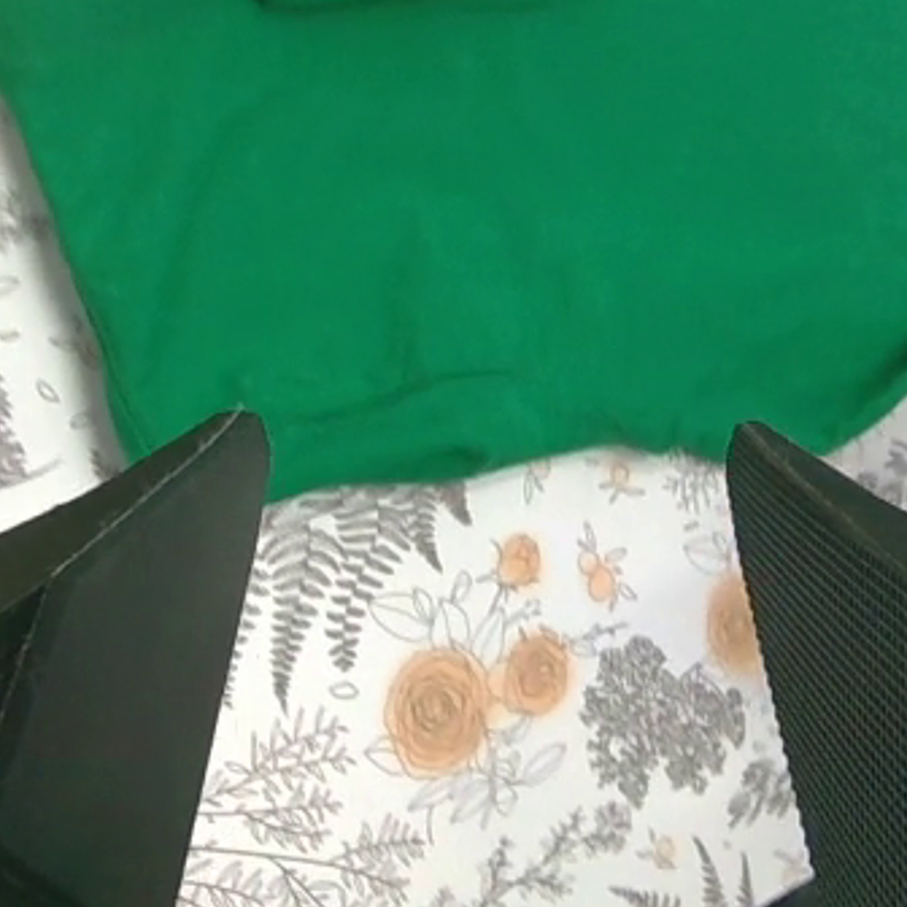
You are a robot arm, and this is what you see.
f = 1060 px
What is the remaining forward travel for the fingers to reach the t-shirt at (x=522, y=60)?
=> 250 mm
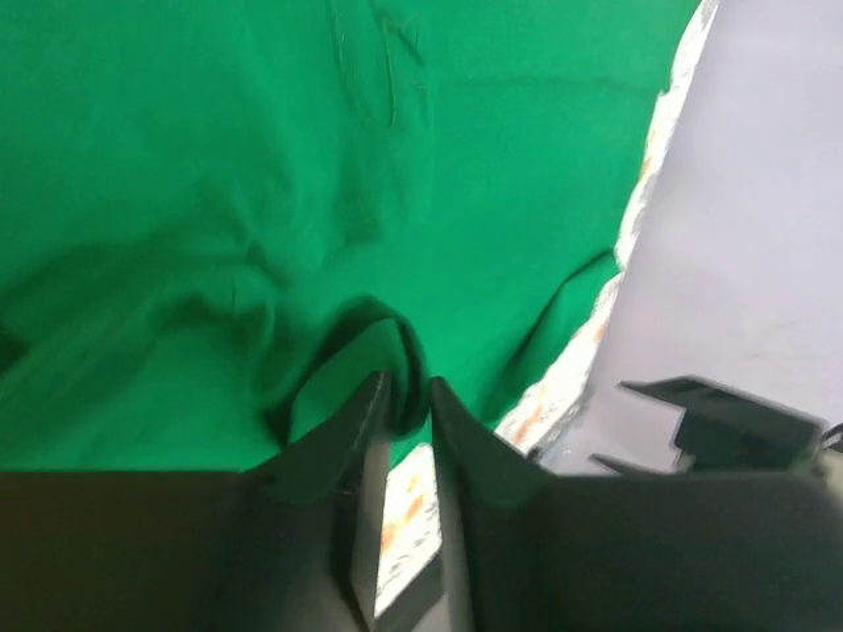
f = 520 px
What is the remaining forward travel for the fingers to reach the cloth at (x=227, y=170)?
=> 48 mm
